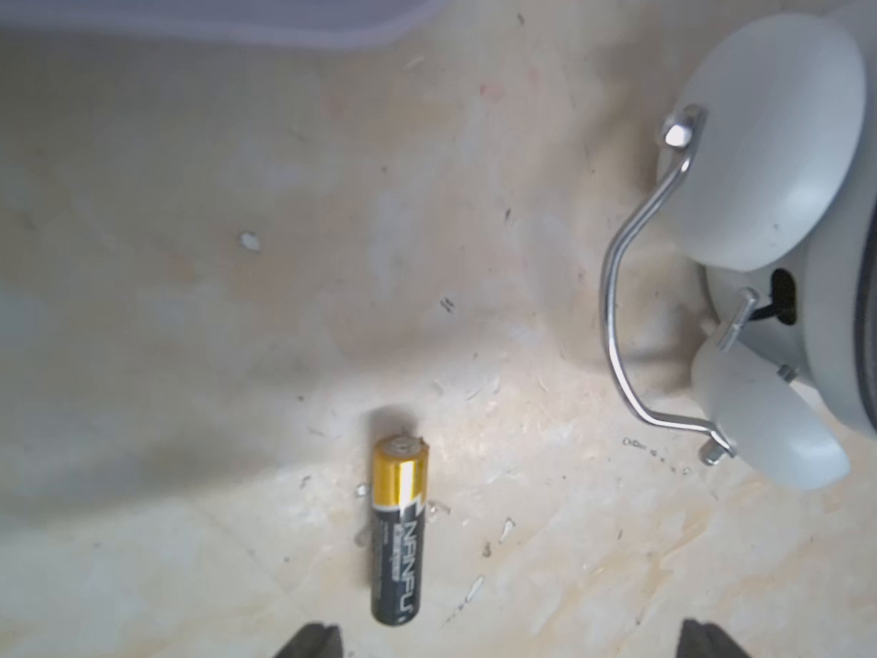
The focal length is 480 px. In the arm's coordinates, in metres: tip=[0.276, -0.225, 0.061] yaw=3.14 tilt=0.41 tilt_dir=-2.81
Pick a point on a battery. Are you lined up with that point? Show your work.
Battery: pixel (401, 452)
Spot straight below the gripper: (431, 498)
Gap right in the picture ≈ -0.010 m
Gap up in the picture ≈ 0.021 m
Picture right, in the arm's axes = (cos(yaw), sin(yaw)) = (cos(3.14), sin(3.14)) = (-1.000, 0.002)
Picture up, in the arm's axes = (-sin(yaw), cos(yaw)) = (-0.002, -1.000)
Move = gap right × picture right + gap up × picture up = -0.010 × (-1.000, 0.002) + 0.021 × (-0.002, -1.000) = (0.010, -0.021) m
New position = tip + move = (0.276, -0.225) + (0.010, -0.021) = (0.286, -0.246) m
Distance to move = √(0.010² + (-0.021)²) = 0.023 m
Lined up (within 0.02 m)? 0.023 ≥ 0.02, so no
